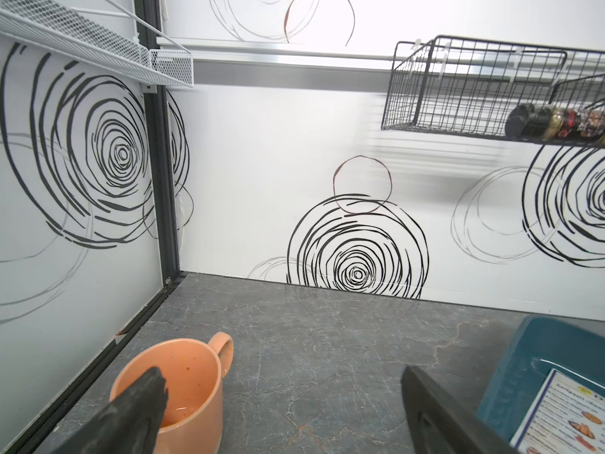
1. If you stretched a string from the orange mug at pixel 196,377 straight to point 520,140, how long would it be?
47 cm
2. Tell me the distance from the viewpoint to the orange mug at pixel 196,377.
25 cm
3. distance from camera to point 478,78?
44 cm
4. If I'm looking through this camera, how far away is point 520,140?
35 cm
